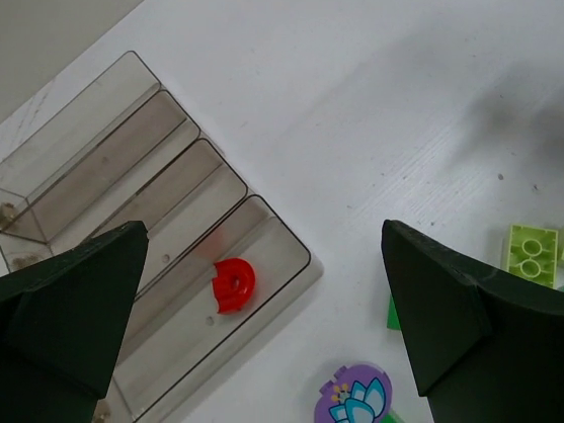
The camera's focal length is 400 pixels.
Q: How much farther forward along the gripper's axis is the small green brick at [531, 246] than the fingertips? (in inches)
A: 2.7 in.
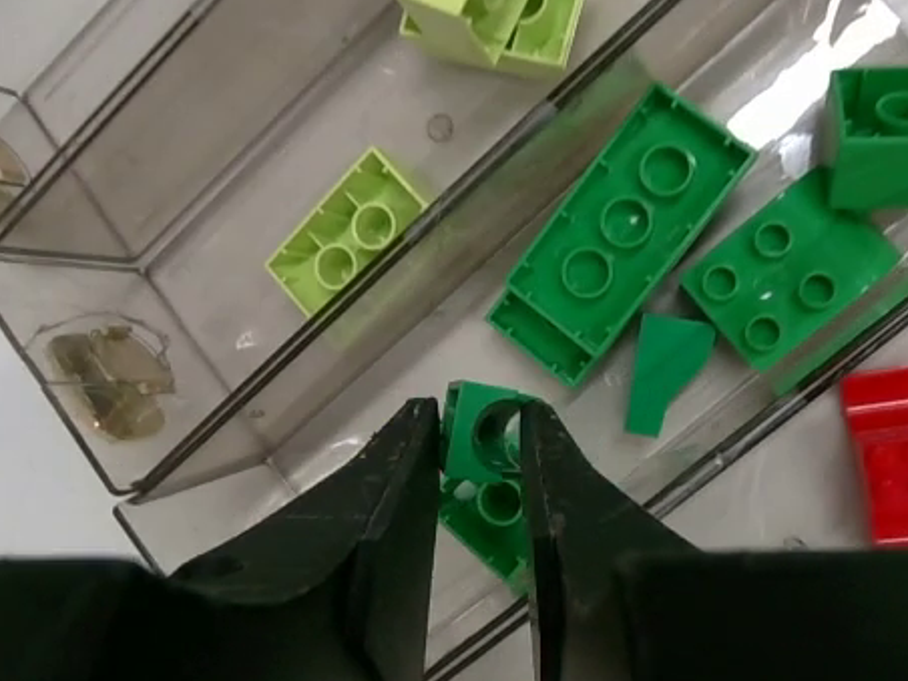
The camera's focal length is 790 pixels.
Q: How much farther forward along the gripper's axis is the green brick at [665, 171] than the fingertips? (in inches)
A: 3.0 in.
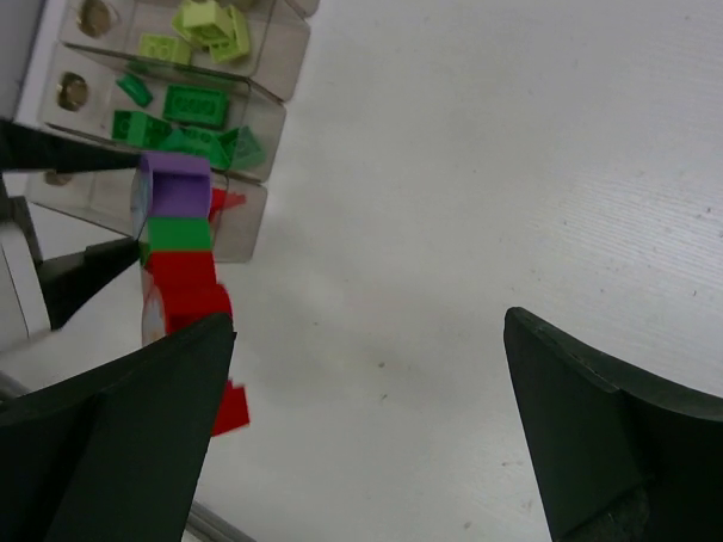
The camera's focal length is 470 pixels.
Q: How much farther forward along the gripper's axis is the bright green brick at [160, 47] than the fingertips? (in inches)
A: 14.7 in.
